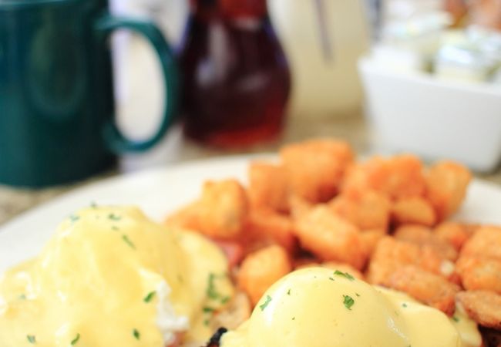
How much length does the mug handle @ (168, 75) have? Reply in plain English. I make the mug handle @ (168, 75) about 0.070m.
